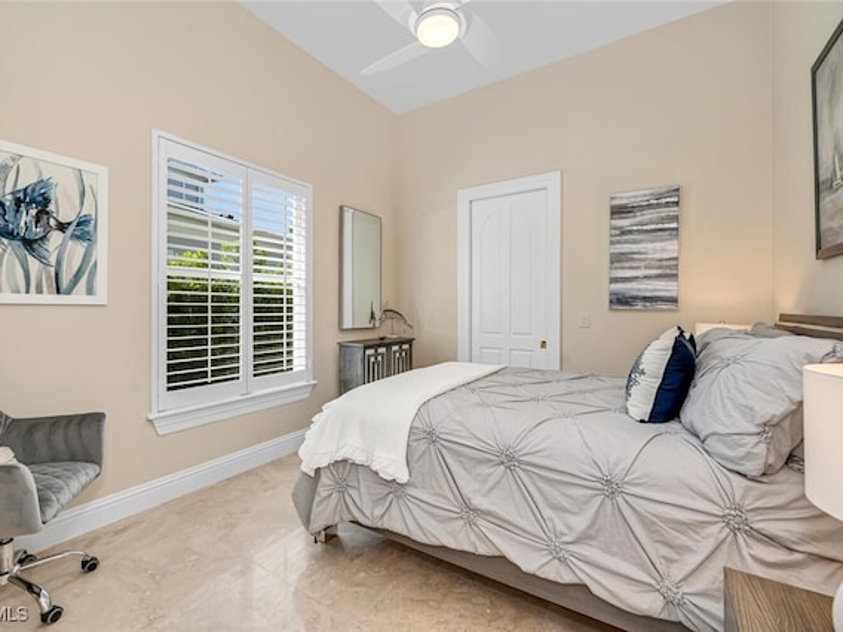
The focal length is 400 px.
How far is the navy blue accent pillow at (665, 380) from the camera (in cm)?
153.9
